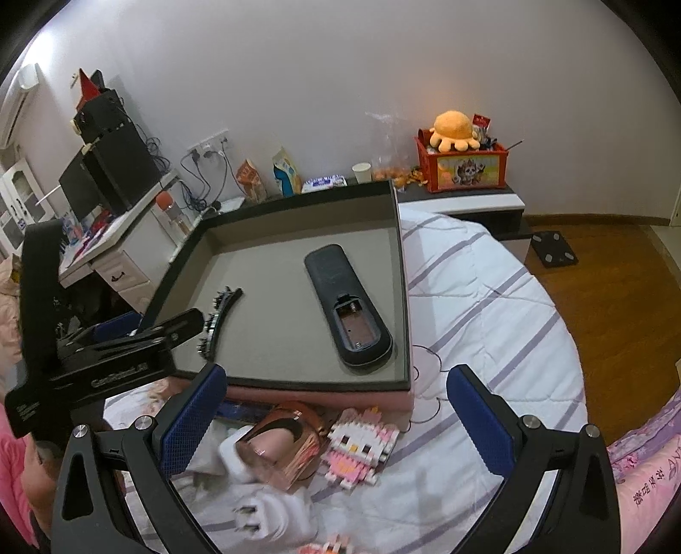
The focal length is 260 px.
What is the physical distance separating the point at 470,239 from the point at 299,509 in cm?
30.2

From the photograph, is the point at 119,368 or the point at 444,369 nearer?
the point at 119,368

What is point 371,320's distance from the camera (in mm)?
218

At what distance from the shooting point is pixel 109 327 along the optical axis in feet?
0.558

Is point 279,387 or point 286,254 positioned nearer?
point 279,387

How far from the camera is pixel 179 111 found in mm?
866

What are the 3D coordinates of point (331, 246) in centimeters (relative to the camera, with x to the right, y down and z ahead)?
(-1.0, -3.4, 29.9)

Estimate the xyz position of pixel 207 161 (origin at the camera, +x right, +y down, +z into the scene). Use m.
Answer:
(-0.621, -0.557, 1.054)

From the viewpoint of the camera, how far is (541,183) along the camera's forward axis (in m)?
1.016

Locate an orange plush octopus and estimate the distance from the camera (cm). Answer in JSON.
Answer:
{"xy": [453, 128], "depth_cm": 76.5}

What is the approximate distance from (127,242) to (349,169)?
988 mm

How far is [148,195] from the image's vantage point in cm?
90.4

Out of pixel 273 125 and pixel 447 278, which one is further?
pixel 273 125

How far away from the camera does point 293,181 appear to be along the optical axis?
1.036 metres

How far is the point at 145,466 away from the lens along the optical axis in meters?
0.041

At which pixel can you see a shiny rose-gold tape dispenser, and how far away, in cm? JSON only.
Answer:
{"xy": [279, 447], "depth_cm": 13.6}

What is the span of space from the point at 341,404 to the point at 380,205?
23.0 cm

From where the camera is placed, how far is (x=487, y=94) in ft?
2.524

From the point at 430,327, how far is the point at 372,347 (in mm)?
57

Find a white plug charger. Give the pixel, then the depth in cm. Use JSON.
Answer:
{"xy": [258, 508], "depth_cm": 10.4}
